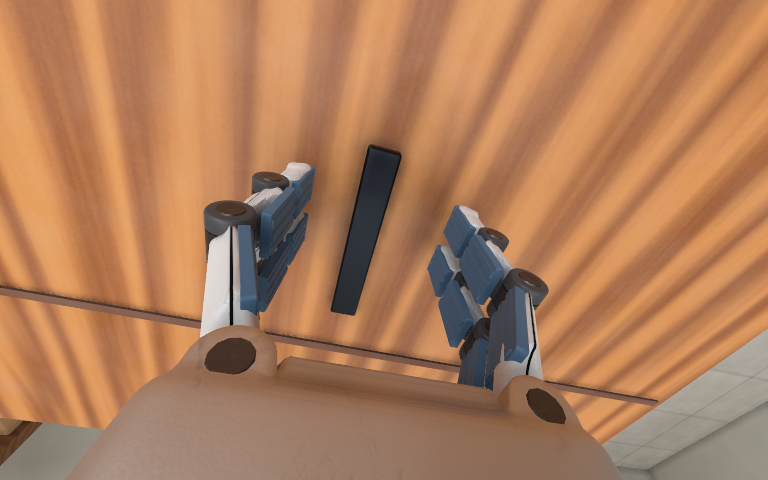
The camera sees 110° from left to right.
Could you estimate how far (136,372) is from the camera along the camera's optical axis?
0.854ft

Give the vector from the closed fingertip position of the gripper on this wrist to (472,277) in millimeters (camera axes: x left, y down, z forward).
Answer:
(-43, 19, -29)

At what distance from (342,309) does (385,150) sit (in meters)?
0.12

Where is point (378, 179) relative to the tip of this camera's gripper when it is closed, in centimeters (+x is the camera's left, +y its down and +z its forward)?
(-0.1, -3.3, 0.9)

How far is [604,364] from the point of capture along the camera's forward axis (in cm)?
26.1

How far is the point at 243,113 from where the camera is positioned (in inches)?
5.79

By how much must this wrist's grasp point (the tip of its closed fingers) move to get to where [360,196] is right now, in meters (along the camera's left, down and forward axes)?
(0.010, -0.024, 0.015)

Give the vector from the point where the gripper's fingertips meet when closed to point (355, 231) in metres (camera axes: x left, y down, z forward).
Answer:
(0.014, -0.003, 0.027)

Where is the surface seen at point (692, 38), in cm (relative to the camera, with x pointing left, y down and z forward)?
(-15.0, -9.8, 13.2)

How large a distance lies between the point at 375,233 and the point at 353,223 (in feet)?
0.05

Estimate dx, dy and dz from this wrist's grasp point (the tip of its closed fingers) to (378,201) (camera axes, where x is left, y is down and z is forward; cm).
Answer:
(-0.1, -2.1, 1.6)

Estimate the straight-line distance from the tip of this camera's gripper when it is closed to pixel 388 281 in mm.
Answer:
68

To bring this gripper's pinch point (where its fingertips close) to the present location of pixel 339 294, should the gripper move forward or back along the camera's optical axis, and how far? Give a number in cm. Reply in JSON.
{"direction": "forward", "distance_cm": 5.4}

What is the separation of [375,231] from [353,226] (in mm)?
14

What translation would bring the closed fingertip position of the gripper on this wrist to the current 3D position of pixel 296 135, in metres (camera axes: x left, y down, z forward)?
(0.045, -0.057, 0.004)

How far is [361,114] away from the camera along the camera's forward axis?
5.83 inches

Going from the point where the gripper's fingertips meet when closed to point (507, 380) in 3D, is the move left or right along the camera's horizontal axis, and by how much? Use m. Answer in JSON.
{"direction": "right", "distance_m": 0.035}

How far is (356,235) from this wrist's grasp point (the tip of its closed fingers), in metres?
0.03

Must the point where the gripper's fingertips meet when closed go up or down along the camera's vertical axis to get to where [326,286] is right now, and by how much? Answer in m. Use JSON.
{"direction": "down", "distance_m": 0.038}

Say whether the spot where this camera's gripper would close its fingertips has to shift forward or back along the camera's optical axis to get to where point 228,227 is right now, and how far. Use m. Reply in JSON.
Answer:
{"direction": "back", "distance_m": 0.068}
